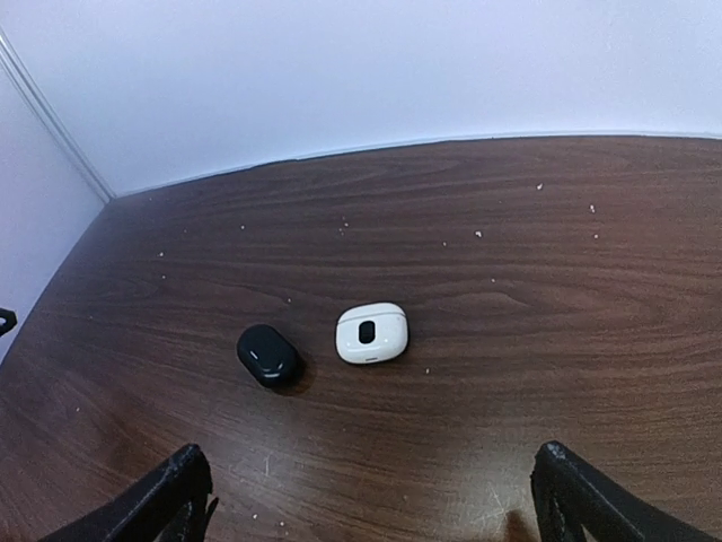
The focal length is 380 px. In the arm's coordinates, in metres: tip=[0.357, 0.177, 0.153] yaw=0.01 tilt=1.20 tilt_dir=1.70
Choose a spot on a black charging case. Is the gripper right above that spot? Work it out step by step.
Black charging case: at (266, 355)
Where the gripper would land: (447, 520)
Offset right in the image ≈ -0.122 m
Offset up in the image ≈ 0.126 m
Image right, in the arm's axes = (cos(yaw), sin(yaw)) = (cos(0.01), sin(0.01)) = (1.000, 0.010)
Image up, in the arm's axes = (-sin(yaw), cos(yaw)) = (-0.010, 1.000)
Move = offset right * image right + offset up * image up = -0.122 * (1.000, 0.010) + 0.126 * (-0.010, 1.000) = (-0.123, 0.125) m
Target = tip + move = (0.357, 0.177) + (-0.123, 0.125) = (0.234, 0.302) m
Length of the move = sqrt((-0.123)^2 + 0.125^2) = 0.175 m
Lined up (within 0.02 m)? 0.175 >= 0.02, so no
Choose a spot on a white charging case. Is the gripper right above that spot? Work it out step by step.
White charging case: at (372, 332)
Where the gripper would land: (447, 520)
Offset right in the image ≈ -0.036 m
Offset up in the image ≈ 0.131 m
Image right, in the arm's axes = (cos(yaw), sin(yaw)) = (cos(0.01), sin(0.01)) = (1.000, 0.010)
Image up, in the arm's axes = (-sin(yaw), cos(yaw)) = (-0.010, 1.000)
Move = offset right * image right + offset up * image up = -0.036 * (1.000, 0.010) + 0.131 * (-0.010, 1.000) = (-0.037, 0.131) m
Target = tip + move = (0.357, 0.177) + (-0.037, 0.131) = (0.320, 0.308) m
Length of the move = sqrt((-0.037)^2 + 0.131^2) = 0.136 m
Lined up (within 0.02 m)? 0.136 >= 0.02, so no
